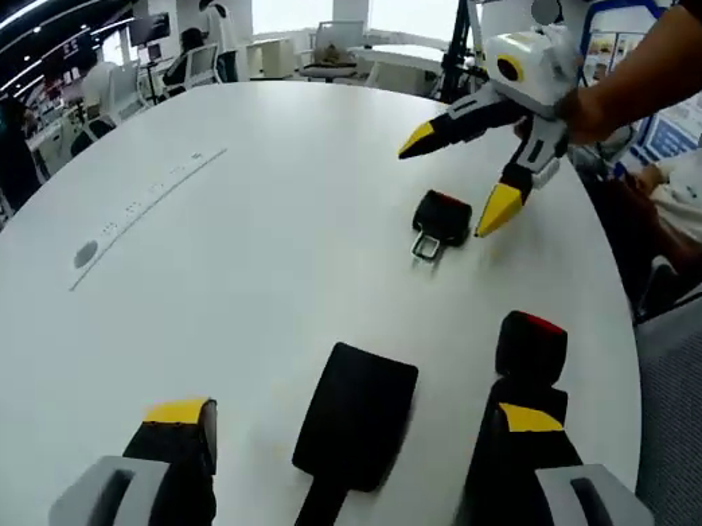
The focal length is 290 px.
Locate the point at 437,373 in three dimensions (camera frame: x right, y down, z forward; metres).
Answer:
(0.058, 0.074, 0.175)

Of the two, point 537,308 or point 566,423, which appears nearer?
point 566,423

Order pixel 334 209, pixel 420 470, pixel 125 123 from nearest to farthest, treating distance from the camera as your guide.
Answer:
pixel 420 470
pixel 334 209
pixel 125 123

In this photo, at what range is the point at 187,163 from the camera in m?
0.360

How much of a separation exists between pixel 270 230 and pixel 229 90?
2.347 feet

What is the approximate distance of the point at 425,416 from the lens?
154mm

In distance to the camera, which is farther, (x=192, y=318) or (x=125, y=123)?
(x=125, y=123)

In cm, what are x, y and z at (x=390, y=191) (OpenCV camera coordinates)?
(4.5, -8.1, 31.3)

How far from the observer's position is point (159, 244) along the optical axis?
0.799 ft

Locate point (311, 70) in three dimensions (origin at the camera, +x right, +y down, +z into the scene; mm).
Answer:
(-373, -1842, 2258)

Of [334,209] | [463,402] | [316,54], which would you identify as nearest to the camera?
[463,402]

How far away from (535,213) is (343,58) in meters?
2.818

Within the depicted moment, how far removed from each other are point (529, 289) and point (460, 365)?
0.366ft

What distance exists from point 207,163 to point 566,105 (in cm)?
44.1

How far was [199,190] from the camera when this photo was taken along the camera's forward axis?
30.8cm

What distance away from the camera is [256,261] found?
0.234 metres

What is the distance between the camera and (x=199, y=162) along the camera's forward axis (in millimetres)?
360

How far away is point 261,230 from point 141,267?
0.128m

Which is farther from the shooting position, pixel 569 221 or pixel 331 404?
pixel 569 221

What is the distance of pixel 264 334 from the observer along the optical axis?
0.189 m

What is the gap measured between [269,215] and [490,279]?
0.717 feet

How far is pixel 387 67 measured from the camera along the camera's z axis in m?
1.947

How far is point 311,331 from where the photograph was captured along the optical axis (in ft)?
0.633
